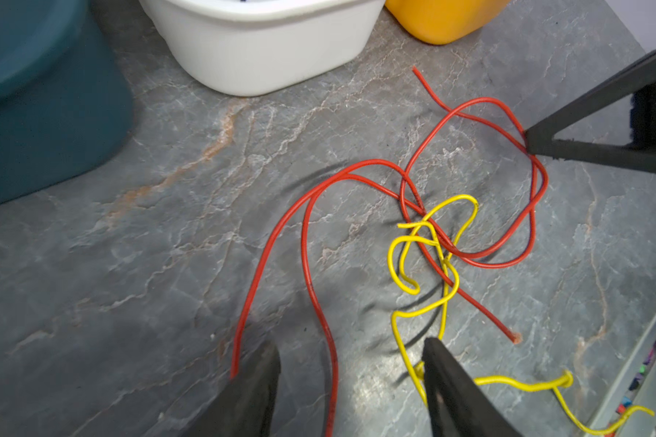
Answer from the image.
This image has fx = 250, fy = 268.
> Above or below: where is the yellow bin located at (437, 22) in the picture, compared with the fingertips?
Above.
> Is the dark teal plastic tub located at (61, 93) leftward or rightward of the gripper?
Left.
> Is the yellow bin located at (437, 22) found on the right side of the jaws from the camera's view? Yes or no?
Yes.
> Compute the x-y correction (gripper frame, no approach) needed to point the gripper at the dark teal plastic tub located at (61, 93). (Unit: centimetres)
10.2 centimetres to the left, 8.5 centimetres up.
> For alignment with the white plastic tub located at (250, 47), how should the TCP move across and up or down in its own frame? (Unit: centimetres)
4.6 centimetres to the left, 10.3 centimetres up.
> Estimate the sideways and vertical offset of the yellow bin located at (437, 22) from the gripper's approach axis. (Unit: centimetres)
7.9 centimetres to the right, 13.1 centimetres up.
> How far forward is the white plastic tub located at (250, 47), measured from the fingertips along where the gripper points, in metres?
About 0.085 metres.
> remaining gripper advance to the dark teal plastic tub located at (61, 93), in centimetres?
About 3.8 centimetres.
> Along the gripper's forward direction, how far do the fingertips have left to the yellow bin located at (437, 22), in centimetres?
About 18.9 centimetres.
